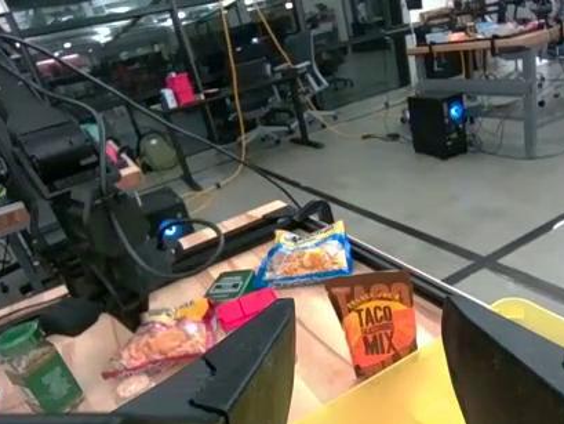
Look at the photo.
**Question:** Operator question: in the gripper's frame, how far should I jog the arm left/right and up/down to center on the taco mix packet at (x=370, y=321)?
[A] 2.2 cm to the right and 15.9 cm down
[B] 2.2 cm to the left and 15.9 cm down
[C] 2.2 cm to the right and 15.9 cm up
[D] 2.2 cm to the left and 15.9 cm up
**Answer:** [A]

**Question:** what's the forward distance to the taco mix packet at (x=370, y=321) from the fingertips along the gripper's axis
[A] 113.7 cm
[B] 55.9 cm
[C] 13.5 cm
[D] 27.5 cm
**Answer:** [D]

